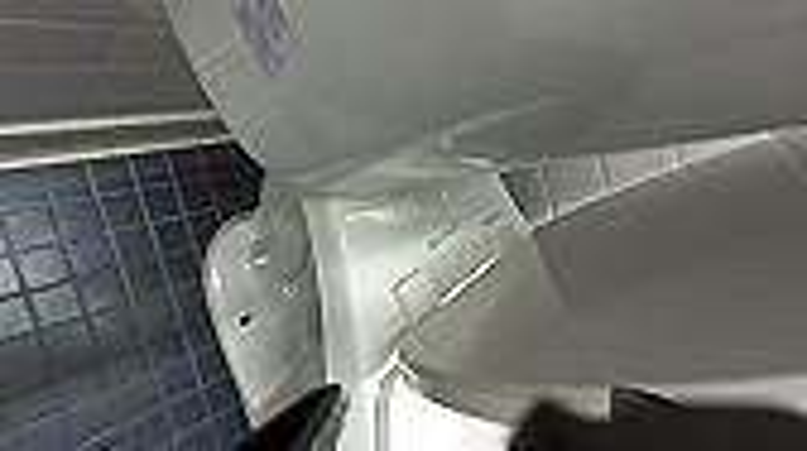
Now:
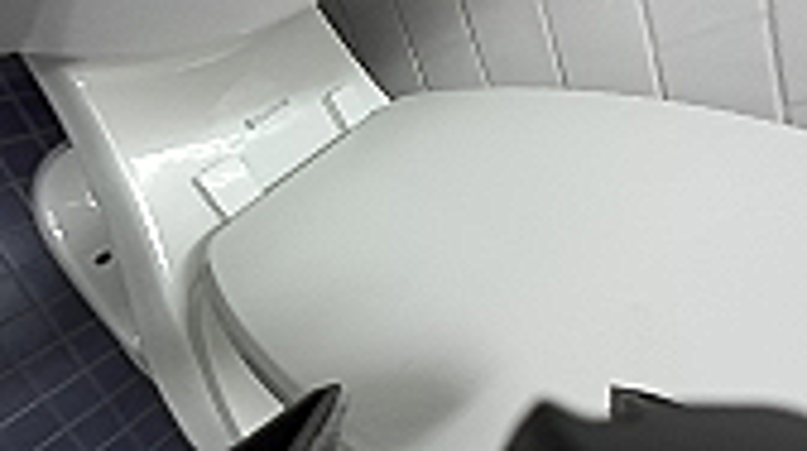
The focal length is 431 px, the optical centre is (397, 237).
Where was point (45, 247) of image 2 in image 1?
[204, 298]
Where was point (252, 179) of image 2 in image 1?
[433, 292]
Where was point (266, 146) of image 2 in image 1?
[443, 263]
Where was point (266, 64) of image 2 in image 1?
[447, 198]
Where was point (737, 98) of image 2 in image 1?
out of view
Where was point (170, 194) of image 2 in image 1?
[374, 299]
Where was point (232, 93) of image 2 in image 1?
[422, 220]
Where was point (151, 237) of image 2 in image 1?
[357, 333]
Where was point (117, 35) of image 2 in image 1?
[373, 184]
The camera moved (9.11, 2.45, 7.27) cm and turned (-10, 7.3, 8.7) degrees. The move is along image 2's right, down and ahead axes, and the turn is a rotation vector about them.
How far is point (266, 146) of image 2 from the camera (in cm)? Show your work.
Same point in image 1: (443, 263)
Lens distortion: small
With the camera's turn undone = (443, 263) rotated by (10, -7.3, -8.7) degrees = (386, 185)
Disparity in x = 386 − 266 = 120 px
Pixels from centre = 386 − 397 = -11 px
Depth = (focal length × move right − pixels from centre × move ahead) / disparity = (431 × 9.11 − (-11) × 7.27) / 120 = (3926.41 − (-79.97)) / 120 = 4006.38 / 120 = 33.4 cm
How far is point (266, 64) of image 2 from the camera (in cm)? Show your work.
Same point in image 1: (447, 198)
Lens distortion: small
With the camera's turn undone = (447, 198) rotated by (10, -7.3, -8.7) degrees = (380, 118)
Disparity in x = 380 − 266 = 114 px
Pixels from centre = 380 − 397 = -17 px
Depth = (focal length × move right − pixels from centre × move ahead) / disparity = (431 × 9.11 − (-17) × 7.27) / 114 = (3926.41 − (-123.59)) / 114 = 4050 / 114 = 35.5 cm
